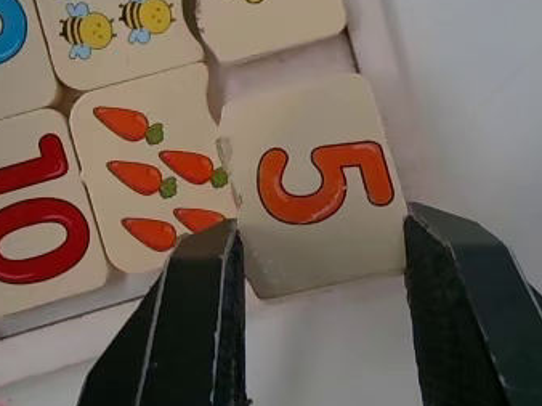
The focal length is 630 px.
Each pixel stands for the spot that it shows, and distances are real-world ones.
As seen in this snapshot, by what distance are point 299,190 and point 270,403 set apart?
5.0 centimetres

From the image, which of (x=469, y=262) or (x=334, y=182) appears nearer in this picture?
(x=469, y=262)

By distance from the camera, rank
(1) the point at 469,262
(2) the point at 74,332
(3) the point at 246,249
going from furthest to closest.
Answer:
(2) the point at 74,332
(3) the point at 246,249
(1) the point at 469,262

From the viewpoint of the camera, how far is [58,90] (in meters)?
0.116

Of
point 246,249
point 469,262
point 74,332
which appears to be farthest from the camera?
point 74,332

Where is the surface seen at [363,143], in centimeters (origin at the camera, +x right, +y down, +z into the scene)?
(1.4, -0.9, 10.0)

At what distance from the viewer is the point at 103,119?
11.6cm

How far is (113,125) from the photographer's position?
0.117 metres

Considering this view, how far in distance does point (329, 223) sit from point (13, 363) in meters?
0.069

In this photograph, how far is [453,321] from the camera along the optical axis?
76mm

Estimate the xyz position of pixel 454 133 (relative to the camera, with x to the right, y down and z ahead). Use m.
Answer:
(0.036, -0.014, 0.124)

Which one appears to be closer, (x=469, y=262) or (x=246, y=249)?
(x=469, y=262)

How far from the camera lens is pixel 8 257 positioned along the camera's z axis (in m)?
0.117

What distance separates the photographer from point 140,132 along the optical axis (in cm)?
11.7

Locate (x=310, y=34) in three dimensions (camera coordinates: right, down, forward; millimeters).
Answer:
(7, -32, 119)

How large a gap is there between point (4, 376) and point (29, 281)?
2.0 centimetres

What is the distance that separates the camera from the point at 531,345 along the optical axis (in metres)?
0.066

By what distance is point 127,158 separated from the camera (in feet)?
0.384

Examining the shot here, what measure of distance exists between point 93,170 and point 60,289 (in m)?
0.023

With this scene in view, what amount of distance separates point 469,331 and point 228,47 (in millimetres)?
71

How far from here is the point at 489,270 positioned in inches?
2.98

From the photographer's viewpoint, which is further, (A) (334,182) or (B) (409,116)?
(B) (409,116)

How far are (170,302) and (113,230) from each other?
47 millimetres
